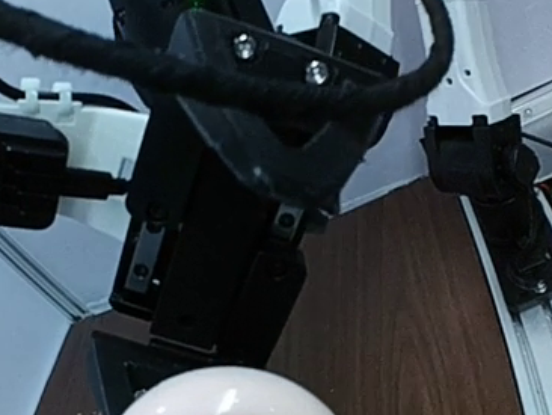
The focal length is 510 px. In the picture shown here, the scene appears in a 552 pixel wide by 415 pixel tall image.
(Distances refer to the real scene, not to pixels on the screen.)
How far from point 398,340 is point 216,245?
351mm

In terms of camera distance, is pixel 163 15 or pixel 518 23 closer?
pixel 163 15

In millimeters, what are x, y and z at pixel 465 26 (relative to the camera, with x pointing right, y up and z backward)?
(150, 139, -362)

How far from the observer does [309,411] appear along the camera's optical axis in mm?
84

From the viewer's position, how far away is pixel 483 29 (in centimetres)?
36.6

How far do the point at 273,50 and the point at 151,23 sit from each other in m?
0.102

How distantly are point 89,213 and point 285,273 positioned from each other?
0.241ft

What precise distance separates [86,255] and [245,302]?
736mm

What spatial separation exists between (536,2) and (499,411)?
471mm

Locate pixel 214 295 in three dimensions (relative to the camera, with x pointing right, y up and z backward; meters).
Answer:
(-0.022, -0.032, -0.180)

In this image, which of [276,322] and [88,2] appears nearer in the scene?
[276,322]

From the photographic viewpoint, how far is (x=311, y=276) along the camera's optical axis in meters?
0.617

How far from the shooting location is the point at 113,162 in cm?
17.0

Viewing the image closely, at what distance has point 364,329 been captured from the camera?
0.509m

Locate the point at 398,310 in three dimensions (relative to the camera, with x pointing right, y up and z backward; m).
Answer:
(0.126, -0.104, -0.501)

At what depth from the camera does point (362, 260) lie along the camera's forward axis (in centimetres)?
58.6

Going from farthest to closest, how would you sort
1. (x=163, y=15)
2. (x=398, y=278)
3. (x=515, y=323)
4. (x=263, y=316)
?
(x=398, y=278), (x=515, y=323), (x=163, y=15), (x=263, y=316)

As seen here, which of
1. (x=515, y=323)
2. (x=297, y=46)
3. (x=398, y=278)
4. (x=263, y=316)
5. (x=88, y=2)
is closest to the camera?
(x=297, y=46)

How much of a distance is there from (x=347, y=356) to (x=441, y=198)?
0.728 feet

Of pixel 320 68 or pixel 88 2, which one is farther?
pixel 88 2

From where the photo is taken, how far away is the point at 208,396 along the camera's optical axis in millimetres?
81

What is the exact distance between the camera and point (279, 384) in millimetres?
86

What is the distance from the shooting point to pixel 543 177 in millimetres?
505
